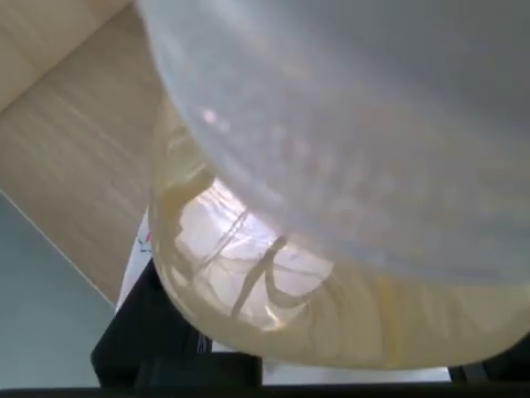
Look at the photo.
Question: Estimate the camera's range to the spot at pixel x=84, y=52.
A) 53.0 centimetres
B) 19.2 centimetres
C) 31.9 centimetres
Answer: A

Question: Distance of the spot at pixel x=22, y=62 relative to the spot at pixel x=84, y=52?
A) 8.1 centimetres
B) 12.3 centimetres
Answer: A

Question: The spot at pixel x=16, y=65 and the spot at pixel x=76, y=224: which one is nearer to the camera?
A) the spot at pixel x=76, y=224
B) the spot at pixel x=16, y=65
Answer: A

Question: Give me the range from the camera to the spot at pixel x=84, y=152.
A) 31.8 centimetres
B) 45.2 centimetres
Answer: B

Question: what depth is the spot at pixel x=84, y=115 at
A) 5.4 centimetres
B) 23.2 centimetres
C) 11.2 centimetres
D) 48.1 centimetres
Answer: D

